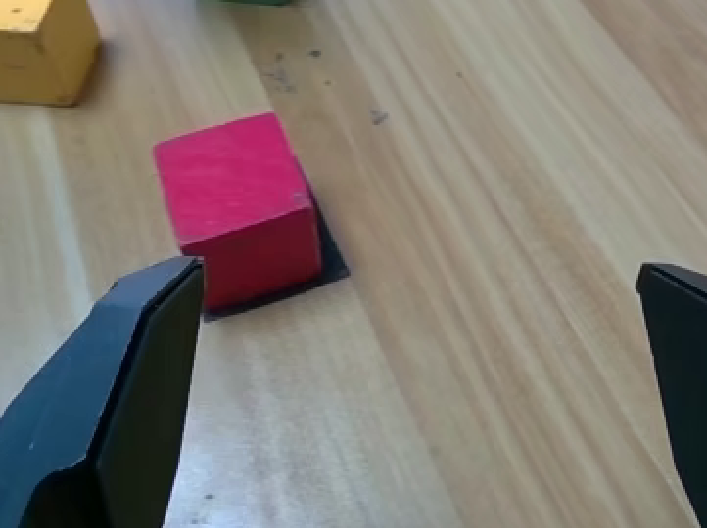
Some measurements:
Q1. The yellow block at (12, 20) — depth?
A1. The yellow block at (12, 20) sits about 0.267 m away.

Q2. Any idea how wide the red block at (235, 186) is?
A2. 0.039 m or so.

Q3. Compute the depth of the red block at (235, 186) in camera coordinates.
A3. Estimated at 0.226 m.

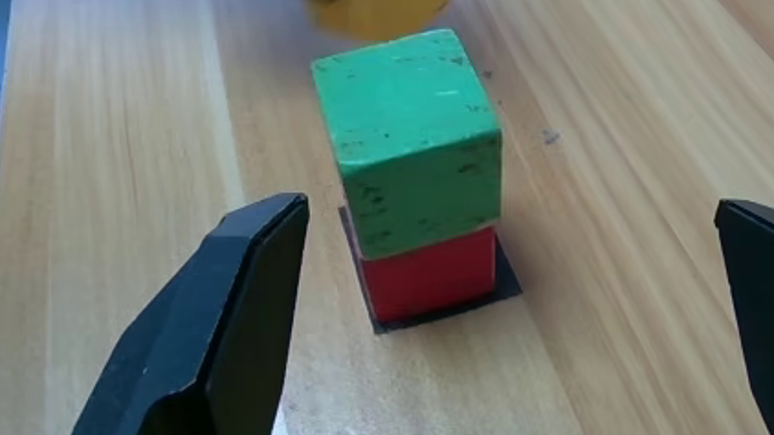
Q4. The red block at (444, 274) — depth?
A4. The red block at (444, 274) sits about 0.218 m away.

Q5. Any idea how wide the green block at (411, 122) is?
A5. 0.040 m or so.

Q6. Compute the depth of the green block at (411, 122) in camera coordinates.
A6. Estimated at 0.178 m.

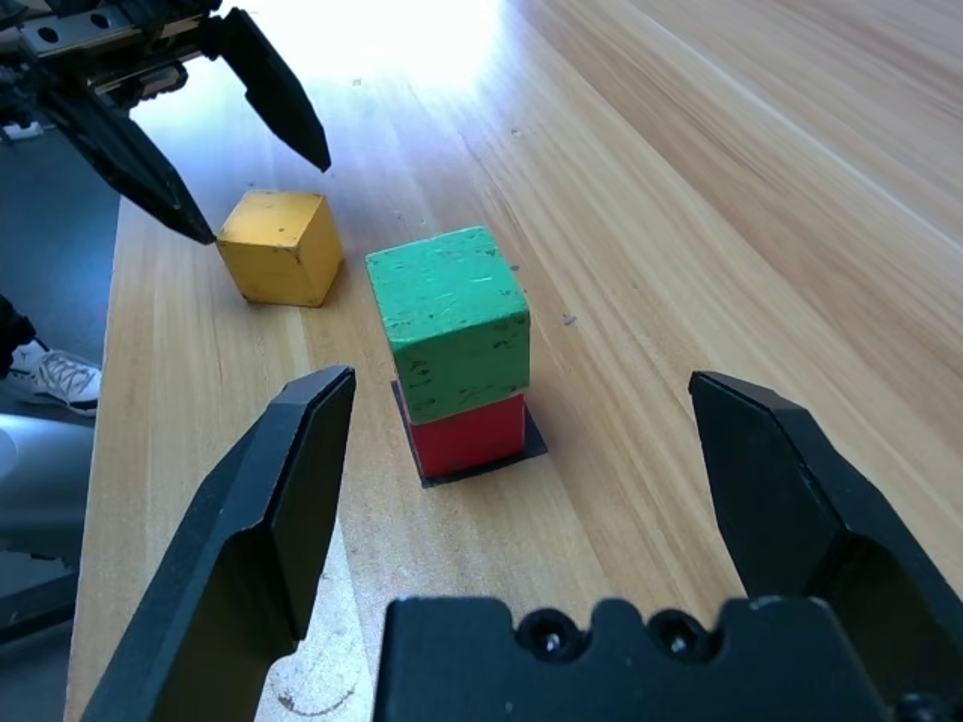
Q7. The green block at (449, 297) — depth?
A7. The green block at (449, 297) sits about 0.173 m away.

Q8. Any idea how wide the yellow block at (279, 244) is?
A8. 0.058 m or so.

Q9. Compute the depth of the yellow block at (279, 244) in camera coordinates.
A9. Estimated at 0.256 m.

